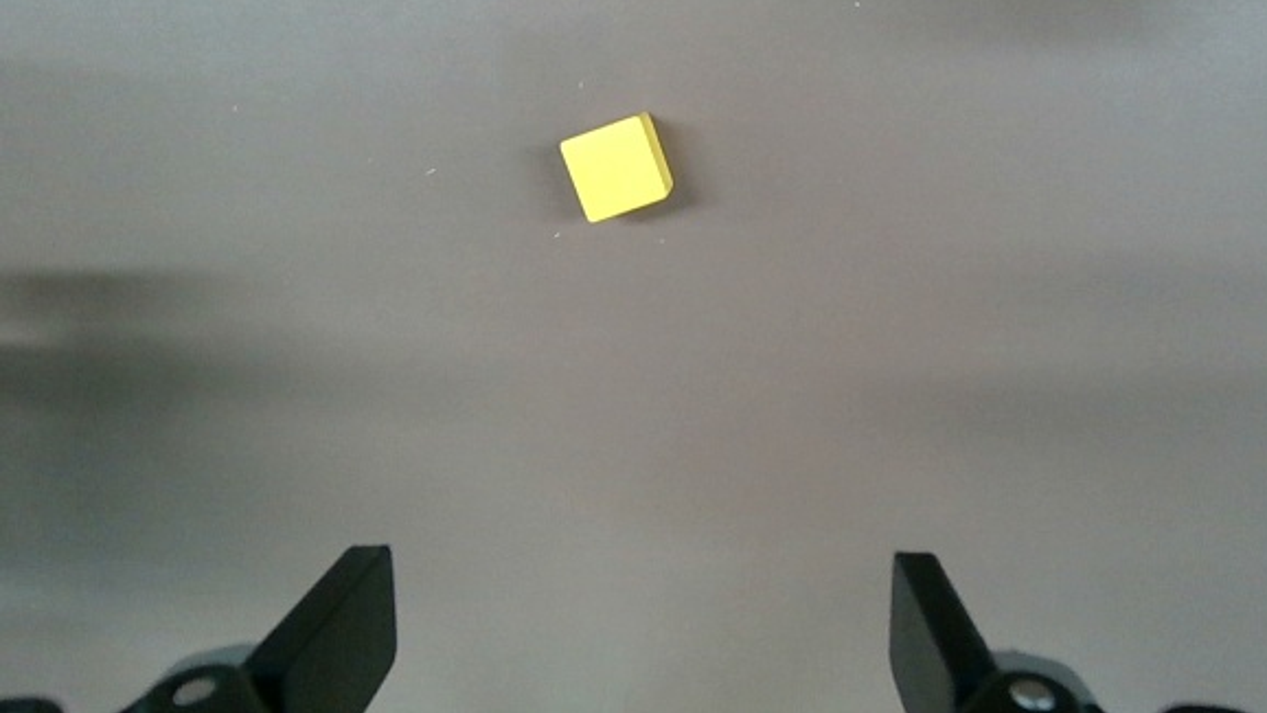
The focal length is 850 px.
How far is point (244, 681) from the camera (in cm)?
11.1
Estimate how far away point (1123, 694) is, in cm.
58.7
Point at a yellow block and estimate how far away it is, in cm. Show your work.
Location: (617, 163)
Opposite edges: (574, 183), (663, 152)
Size in pixels = √((663 - 574)² + (183 - 152)²) = 94 px
Physical size ≈ 5.3 cm
Depth = focal length · physical size / size in pixels = 850 · 5.3 / 94 = 47.9 cm
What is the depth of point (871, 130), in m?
0.512
